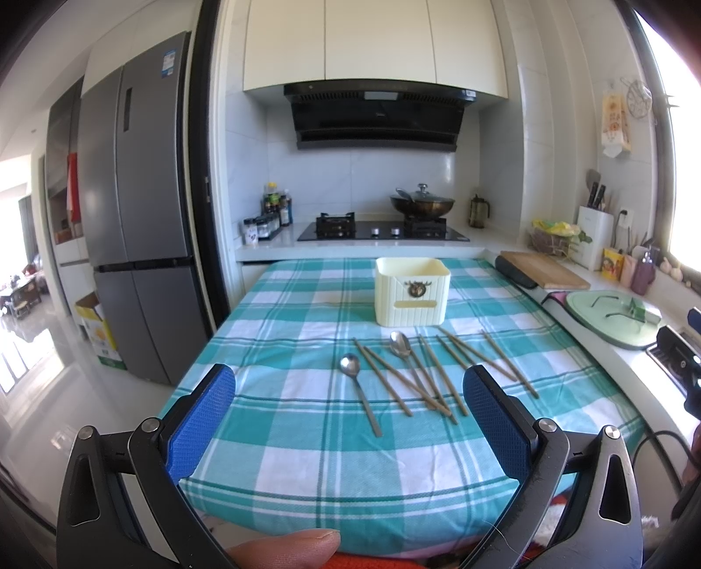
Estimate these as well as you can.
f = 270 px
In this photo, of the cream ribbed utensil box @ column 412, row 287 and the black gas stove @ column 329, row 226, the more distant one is the black gas stove.
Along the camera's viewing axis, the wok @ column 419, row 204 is 1.122 m out.
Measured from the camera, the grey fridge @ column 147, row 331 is 1.157 m away.
